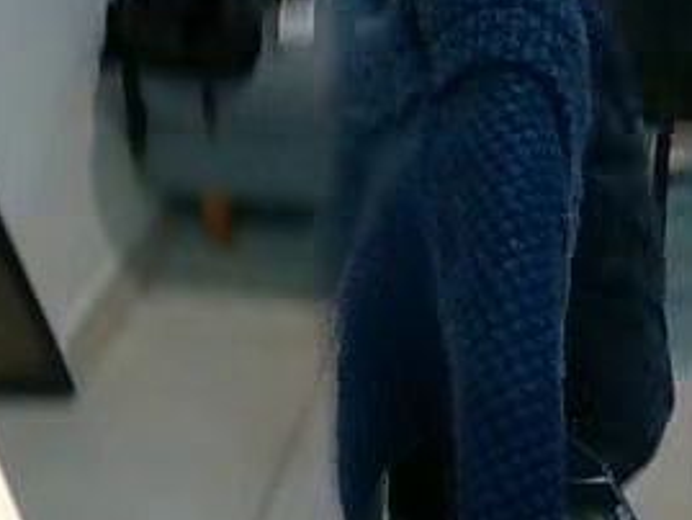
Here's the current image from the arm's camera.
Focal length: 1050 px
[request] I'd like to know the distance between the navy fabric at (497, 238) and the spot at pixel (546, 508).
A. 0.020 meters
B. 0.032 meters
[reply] A.
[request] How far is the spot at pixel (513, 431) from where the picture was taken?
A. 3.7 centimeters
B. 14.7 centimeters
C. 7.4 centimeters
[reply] C.
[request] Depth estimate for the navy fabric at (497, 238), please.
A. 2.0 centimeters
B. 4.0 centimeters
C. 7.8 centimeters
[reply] C.
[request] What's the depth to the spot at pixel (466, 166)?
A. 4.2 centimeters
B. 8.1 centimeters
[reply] B.
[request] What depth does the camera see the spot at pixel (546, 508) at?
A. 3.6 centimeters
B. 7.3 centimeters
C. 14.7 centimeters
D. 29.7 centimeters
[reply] B.
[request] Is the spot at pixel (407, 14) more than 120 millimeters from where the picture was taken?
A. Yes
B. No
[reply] B.
